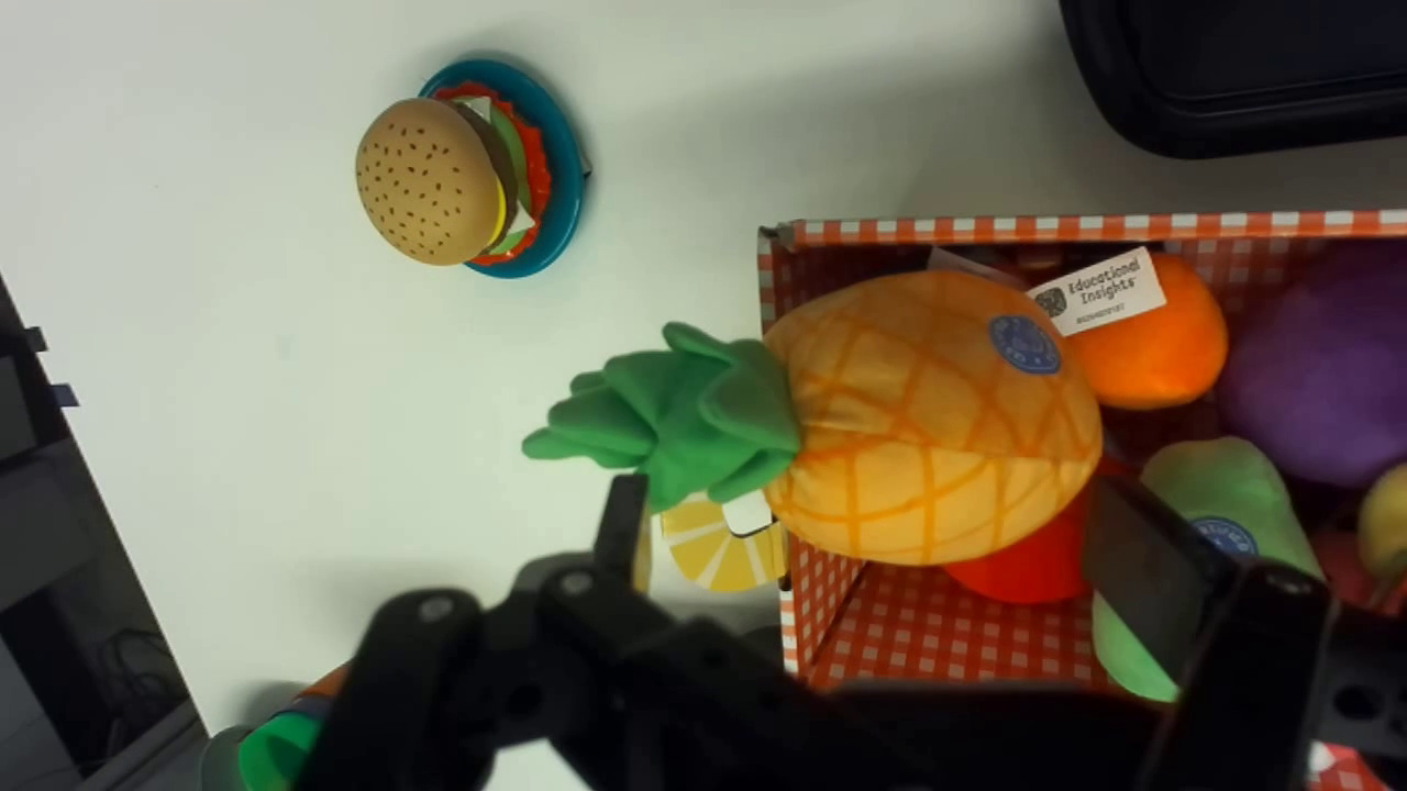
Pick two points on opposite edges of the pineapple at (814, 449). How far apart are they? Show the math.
Real size ≈ 6.5 cm
Edges: (785, 317), (838, 552)
Apparent size = √((838 - 785)² + (552 - 317)²) = 241 px
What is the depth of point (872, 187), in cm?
32.1
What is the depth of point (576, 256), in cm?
38.0
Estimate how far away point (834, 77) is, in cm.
31.1
